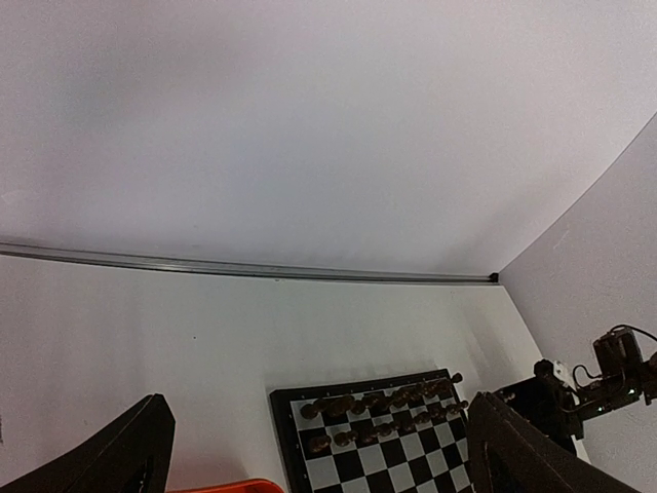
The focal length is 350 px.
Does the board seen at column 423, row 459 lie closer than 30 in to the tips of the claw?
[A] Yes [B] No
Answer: [A]
